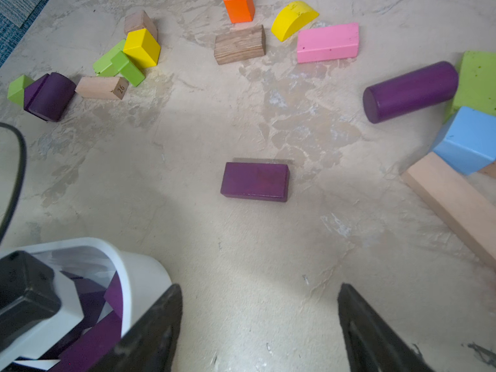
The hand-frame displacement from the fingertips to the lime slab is seventeen centimetres right, seven centimetres up and twelve centimetres forward.
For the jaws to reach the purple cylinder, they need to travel twelve centimetres right, seven centimetres up and twelve centimetres forward.
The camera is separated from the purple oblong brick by nineteen centimetres.
